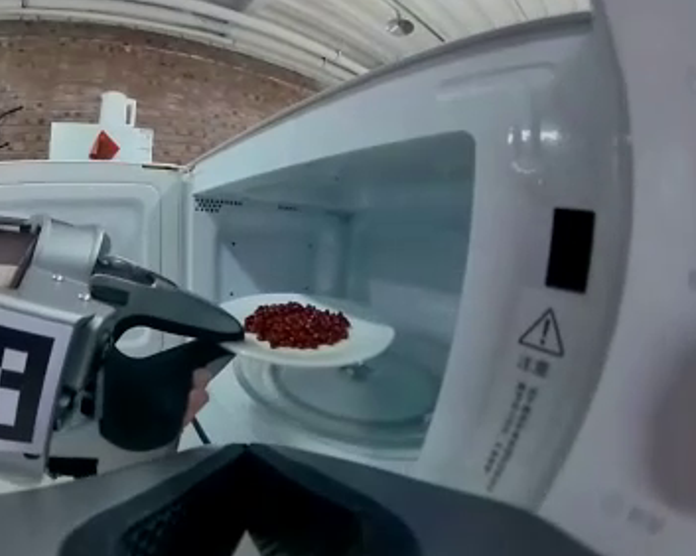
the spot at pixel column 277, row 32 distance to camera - 176.1 cm
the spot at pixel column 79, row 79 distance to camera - 118.0 cm
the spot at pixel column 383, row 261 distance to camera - 43.1 cm
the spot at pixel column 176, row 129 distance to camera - 172.2 cm
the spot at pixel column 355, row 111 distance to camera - 12.1 cm
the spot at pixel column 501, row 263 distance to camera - 8.5 cm
